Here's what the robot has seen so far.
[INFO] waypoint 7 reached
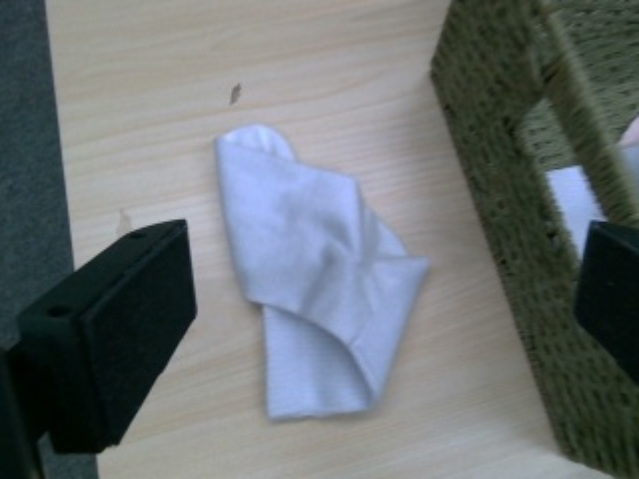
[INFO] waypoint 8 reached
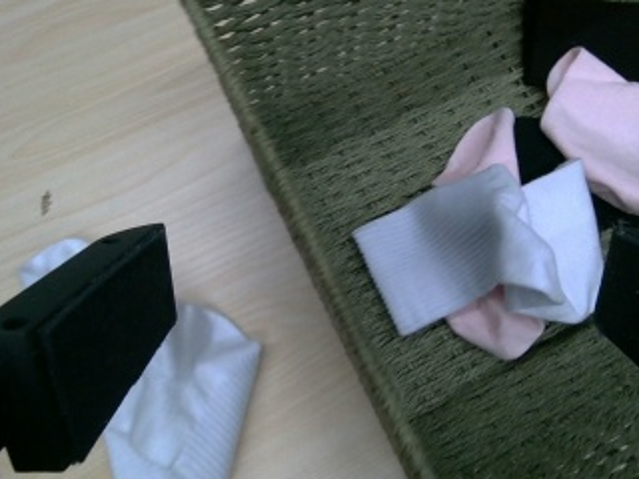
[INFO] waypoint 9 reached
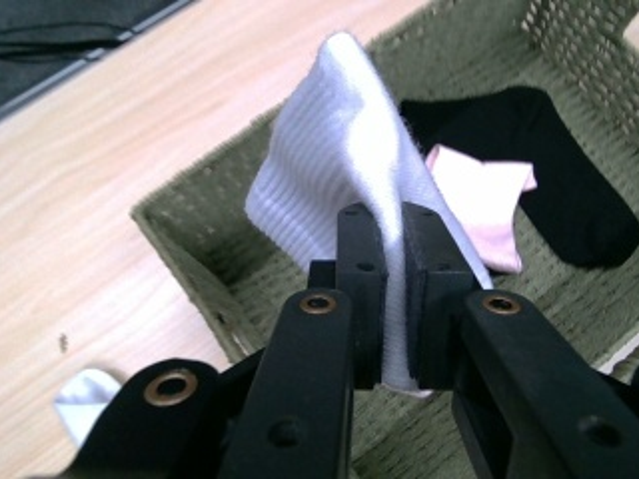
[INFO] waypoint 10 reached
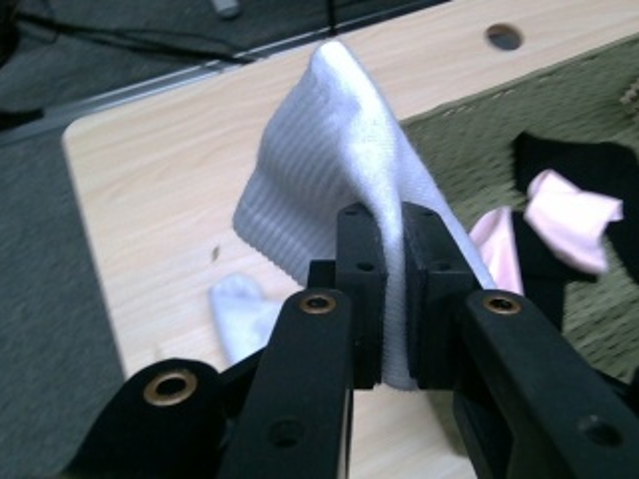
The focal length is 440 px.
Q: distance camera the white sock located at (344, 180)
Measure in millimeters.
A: 124
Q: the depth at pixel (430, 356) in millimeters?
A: 86
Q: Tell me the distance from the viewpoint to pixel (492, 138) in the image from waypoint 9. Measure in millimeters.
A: 376
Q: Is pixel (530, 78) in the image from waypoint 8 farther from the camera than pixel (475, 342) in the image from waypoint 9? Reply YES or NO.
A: YES
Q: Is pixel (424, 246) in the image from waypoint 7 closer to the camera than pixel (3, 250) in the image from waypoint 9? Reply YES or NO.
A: YES
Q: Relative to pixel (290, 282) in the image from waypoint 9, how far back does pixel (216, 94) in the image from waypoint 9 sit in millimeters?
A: 57
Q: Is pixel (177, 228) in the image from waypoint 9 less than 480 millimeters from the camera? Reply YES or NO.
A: YES
